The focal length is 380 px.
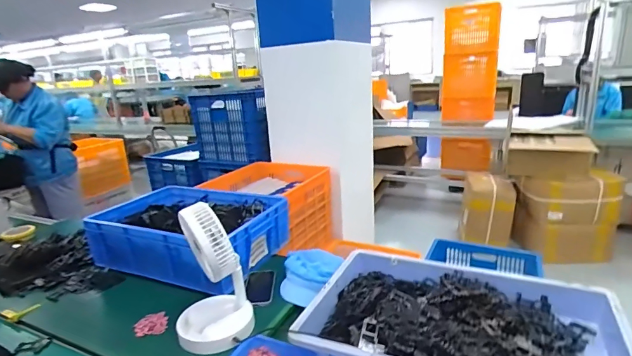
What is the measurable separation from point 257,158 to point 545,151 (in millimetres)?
1804

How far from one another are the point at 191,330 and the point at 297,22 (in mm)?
1559

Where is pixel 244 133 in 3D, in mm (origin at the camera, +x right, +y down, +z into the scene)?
(-380, -235, 2022)

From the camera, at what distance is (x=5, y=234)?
127.0cm

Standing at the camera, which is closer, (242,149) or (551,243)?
(242,149)

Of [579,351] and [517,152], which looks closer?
[579,351]

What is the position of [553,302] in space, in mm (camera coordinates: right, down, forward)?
(508, 266, 813)

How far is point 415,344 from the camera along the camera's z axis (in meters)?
0.684

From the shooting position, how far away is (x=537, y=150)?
95.70 inches

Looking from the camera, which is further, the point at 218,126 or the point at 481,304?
the point at 218,126

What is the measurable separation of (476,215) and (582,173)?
2.202 ft

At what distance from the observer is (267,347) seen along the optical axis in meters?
0.747

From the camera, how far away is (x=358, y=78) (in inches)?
79.25

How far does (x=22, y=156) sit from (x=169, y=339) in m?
1.664

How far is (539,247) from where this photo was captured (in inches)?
93.52

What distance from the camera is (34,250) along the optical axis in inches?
45.74

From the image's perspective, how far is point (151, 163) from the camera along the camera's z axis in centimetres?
230.8

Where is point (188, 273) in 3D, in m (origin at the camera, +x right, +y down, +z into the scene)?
(-0.326, 0.243, 0.972)

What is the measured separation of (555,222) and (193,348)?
2.264m

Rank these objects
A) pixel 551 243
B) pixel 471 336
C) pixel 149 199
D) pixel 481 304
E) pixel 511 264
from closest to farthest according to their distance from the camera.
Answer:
pixel 471 336, pixel 481 304, pixel 149 199, pixel 511 264, pixel 551 243

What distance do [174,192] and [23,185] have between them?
1324 mm

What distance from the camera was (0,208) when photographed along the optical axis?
1342 mm

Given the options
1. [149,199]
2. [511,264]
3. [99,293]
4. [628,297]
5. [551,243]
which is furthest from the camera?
[551,243]
